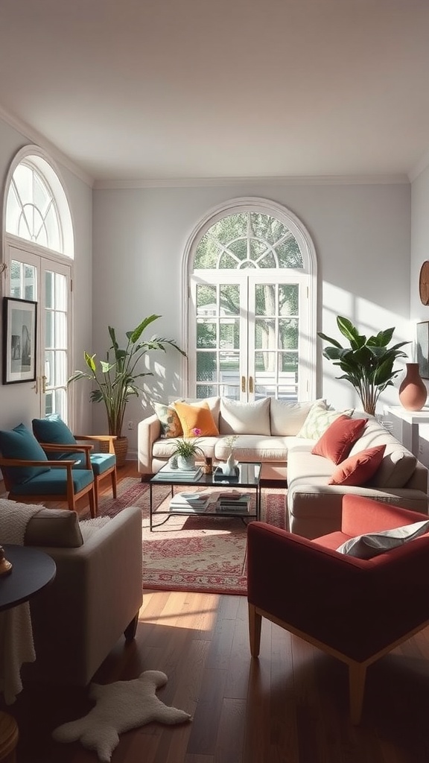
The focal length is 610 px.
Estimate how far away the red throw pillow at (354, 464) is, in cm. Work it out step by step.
Endpoints: (328, 483), (382, 459)
Actual span ≈ 36.9 cm
Span in the image = √((382 − 328)² + (483 − 459)²) = 59 px
Depth = focal length × actual span ÷ span in the image = 610 × 36.9 ÷ 59 = 381.5 cm
